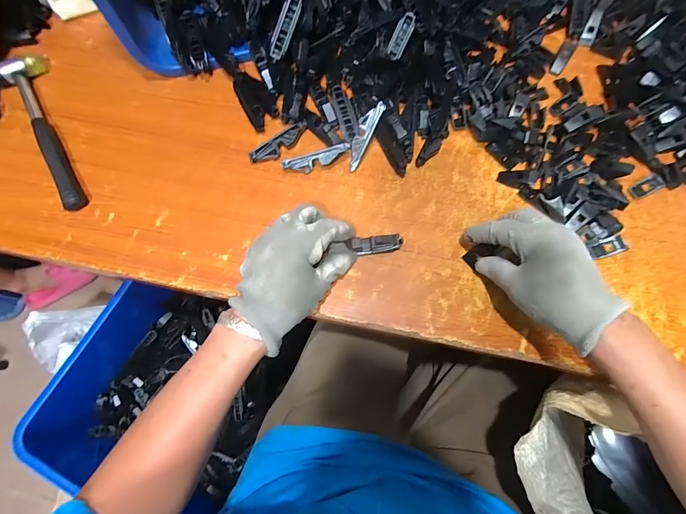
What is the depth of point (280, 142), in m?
0.394
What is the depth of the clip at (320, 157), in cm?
39.2
